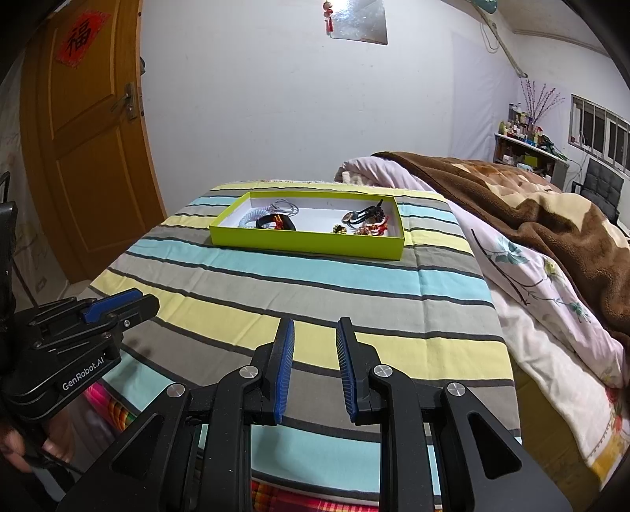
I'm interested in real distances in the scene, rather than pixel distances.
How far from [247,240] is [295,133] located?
1174 mm

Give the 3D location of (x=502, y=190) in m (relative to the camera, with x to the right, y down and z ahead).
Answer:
(0.644, -0.250, 0.610)

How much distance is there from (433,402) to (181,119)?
4.870ft

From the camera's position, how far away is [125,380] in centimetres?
16.0

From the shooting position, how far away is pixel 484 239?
1.355ft

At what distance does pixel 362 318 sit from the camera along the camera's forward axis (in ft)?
0.75

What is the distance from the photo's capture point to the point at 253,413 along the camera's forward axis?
0.07m

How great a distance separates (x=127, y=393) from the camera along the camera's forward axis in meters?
0.15

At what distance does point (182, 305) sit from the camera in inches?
9.87

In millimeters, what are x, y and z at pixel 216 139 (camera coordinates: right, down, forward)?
(-541, -696, 1149)

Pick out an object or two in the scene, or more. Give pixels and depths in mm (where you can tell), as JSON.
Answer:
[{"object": "lime-green shallow box", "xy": [307, 241], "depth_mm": 310}, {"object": "brown blanket", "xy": [532, 205]}, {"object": "wooden door", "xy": [91, 158]}]

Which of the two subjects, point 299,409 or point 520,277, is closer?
point 299,409

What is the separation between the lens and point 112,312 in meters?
0.12

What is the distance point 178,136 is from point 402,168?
1179 mm

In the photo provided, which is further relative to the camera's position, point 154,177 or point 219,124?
point 219,124

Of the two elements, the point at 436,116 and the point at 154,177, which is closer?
the point at 154,177

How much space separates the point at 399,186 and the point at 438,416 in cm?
65.9

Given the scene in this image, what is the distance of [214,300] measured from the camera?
0.842ft
